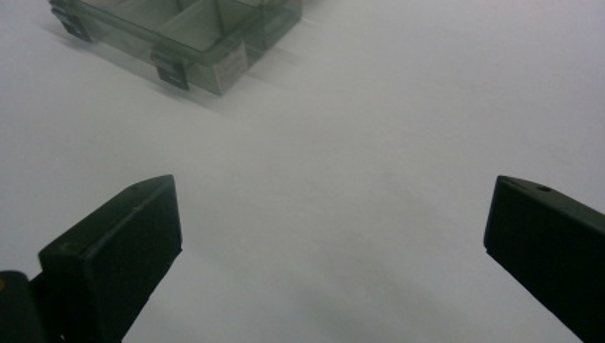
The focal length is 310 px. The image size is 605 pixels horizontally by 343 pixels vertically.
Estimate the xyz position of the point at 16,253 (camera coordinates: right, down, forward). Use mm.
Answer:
(-163, 47, 177)

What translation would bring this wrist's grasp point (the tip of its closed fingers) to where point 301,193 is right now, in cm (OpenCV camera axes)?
(-0.9, 0.8, 8.5)

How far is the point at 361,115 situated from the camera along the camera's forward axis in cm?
23.3

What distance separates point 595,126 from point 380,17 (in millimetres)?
197

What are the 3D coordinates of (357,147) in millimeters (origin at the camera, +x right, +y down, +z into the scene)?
(39, -16, 217)

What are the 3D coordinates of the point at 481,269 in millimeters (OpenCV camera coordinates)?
(100, 55, 172)

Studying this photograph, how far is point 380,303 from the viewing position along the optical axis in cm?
16.2

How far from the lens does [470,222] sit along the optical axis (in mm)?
187

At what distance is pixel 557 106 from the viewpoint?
0.782ft

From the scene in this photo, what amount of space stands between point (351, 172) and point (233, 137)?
87 millimetres

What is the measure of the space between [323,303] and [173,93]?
0.630ft

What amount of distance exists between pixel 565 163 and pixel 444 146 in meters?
0.081

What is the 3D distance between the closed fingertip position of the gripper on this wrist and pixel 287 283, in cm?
7.9

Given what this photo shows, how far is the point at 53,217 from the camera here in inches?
7.41

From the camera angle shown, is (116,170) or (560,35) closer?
(116,170)

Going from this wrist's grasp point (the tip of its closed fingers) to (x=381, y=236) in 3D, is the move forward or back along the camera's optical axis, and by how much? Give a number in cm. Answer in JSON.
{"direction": "forward", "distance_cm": 7.0}

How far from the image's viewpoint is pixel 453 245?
17.9cm

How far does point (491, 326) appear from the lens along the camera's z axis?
0.513 feet

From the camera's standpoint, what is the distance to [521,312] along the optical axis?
160 millimetres

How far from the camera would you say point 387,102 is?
0.241 meters

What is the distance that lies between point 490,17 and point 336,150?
22.9 centimetres

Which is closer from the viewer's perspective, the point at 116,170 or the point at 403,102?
the point at 116,170

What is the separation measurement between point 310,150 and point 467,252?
114mm

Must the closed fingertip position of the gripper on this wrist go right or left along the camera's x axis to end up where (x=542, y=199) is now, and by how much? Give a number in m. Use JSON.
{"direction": "right", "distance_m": 0.050}

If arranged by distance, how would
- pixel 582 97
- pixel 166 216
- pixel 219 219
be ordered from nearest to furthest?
pixel 166 216
pixel 219 219
pixel 582 97

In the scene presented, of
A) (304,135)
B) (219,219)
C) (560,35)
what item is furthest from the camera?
(560,35)

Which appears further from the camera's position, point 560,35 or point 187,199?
point 560,35
